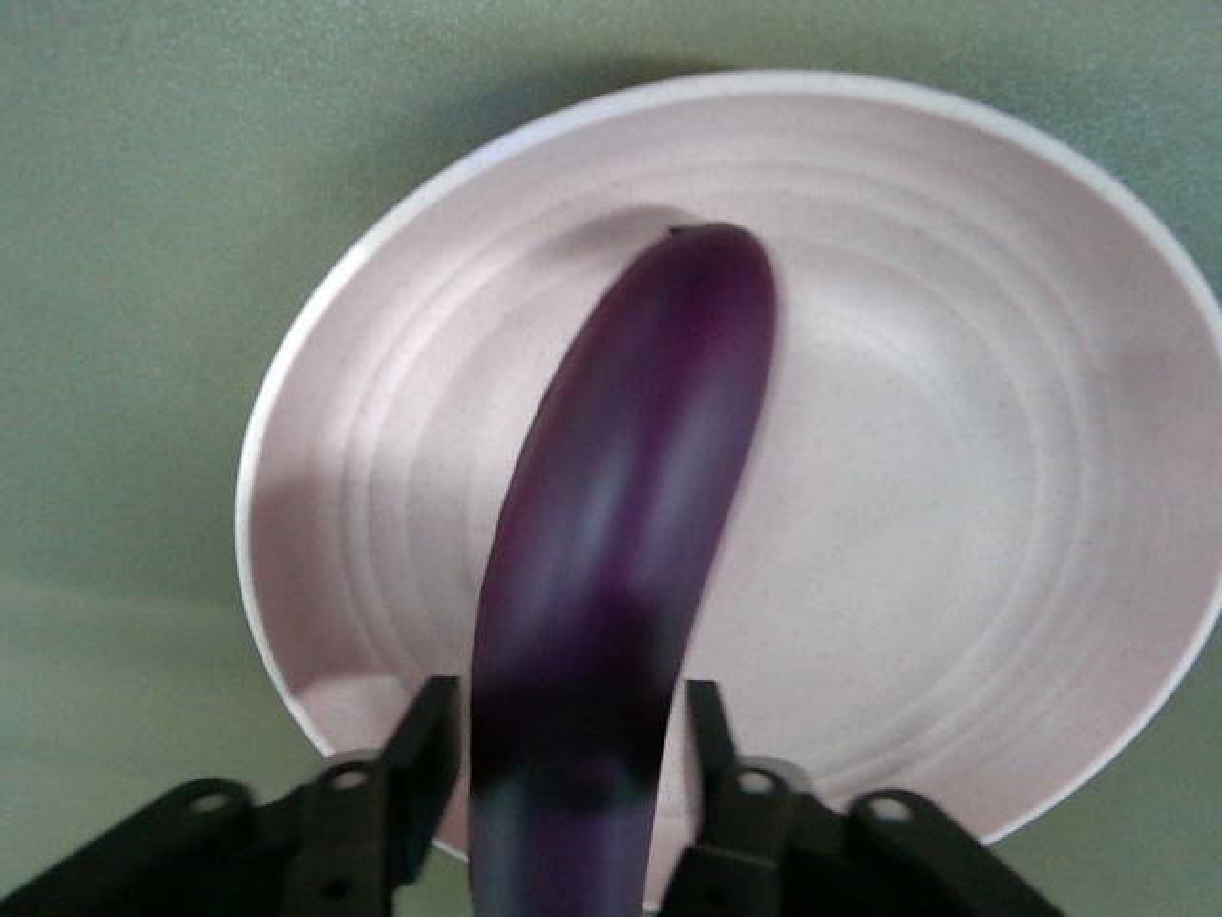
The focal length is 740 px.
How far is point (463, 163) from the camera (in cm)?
11.5
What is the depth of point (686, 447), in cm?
11.7
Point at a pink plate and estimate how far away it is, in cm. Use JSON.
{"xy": [955, 480], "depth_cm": 16.0}
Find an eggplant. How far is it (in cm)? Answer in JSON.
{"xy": [621, 554], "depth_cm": 11.8}
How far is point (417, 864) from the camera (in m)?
0.13
